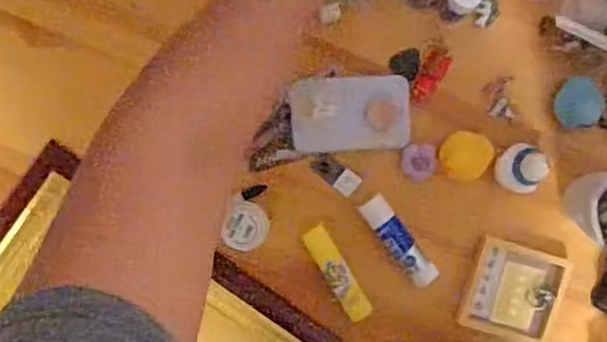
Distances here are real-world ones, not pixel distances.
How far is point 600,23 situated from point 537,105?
9.1cm

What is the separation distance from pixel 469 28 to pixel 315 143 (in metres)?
0.18

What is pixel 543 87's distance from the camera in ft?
1.96

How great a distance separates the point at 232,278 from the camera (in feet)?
1.99

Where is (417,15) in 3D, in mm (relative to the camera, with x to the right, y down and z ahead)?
(104, -141, 590)

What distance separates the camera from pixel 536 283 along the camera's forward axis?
597 millimetres

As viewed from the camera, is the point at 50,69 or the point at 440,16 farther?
the point at 50,69

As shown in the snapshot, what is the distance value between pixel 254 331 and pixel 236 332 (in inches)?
0.64

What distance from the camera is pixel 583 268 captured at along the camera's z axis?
600mm

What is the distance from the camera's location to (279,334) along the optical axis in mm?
613

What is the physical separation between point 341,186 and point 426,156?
0.277 feet

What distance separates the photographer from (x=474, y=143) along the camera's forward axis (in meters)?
0.59

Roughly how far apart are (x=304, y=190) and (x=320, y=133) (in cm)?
5.9

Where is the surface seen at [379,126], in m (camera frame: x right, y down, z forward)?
(0.070, -0.040, 0.587)

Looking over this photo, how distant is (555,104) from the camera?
583 mm

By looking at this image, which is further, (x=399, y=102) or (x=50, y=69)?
(x=50, y=69)

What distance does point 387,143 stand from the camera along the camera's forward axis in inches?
23.23

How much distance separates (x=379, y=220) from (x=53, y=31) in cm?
34.8

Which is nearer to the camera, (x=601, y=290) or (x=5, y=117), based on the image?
(x=601, y=290)

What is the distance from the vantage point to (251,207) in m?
0.55

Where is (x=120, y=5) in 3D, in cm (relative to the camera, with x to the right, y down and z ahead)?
(-16.7, -15.3, 64.5)
